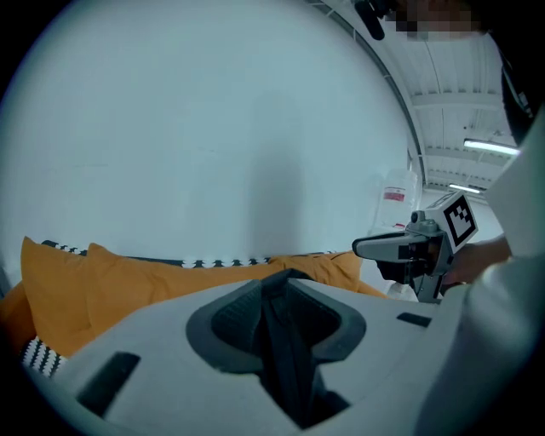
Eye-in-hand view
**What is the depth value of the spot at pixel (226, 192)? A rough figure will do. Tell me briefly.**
Looks like 402 mm.

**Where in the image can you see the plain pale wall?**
(213, 128)

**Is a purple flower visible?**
No.

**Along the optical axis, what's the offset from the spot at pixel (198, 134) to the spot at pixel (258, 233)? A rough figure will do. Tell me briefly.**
Just about 166 mm.

